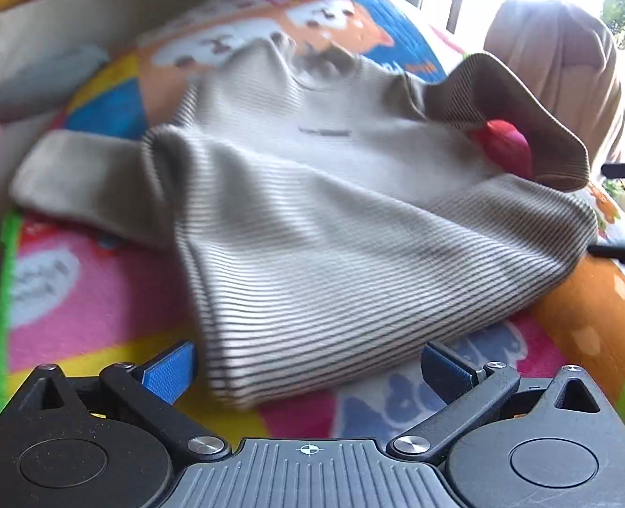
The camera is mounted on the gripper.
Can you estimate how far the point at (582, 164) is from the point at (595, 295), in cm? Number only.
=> 14.7
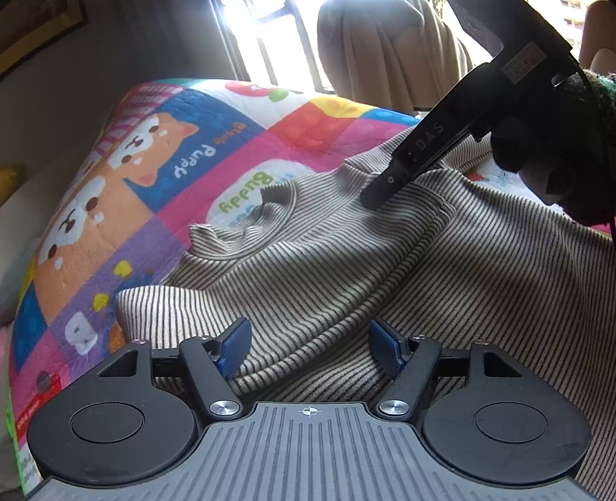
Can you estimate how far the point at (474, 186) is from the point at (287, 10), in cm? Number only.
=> 286.4
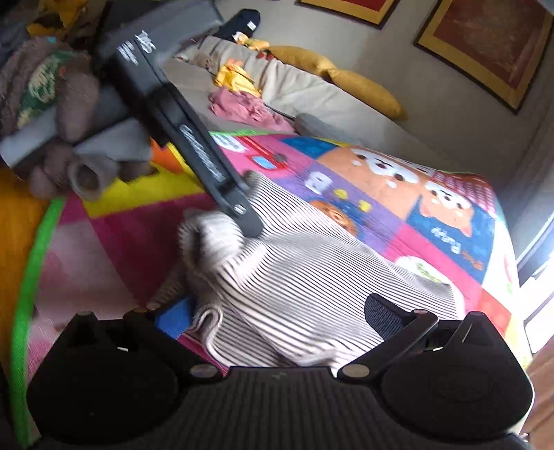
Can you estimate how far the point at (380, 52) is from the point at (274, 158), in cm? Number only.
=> 128.6
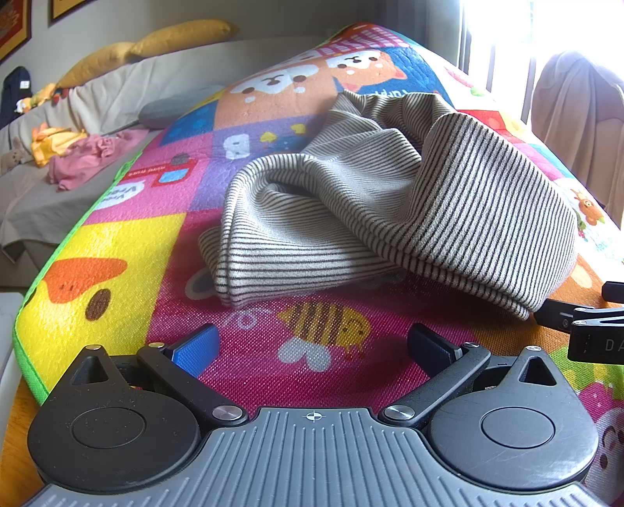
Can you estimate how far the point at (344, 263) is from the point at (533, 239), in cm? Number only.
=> 12.1
